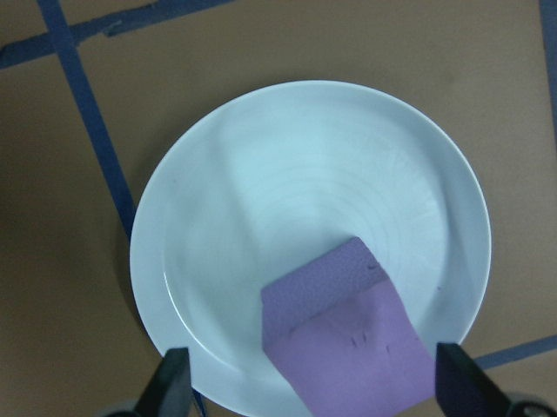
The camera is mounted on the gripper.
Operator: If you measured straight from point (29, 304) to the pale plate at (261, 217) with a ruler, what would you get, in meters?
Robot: It's about 0.141 meters.
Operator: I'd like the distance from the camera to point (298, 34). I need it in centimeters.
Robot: Depth: 20.4 centimeters.
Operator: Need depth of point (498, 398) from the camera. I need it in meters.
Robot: Looks like 0.109 meters.
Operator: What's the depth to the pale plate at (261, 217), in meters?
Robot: It's about 0.219 meters away.
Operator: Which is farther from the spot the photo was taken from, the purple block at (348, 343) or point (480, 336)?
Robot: Point (480, 336), it's more distant.
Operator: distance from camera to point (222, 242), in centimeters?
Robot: Maybe 22.1 centimeters.
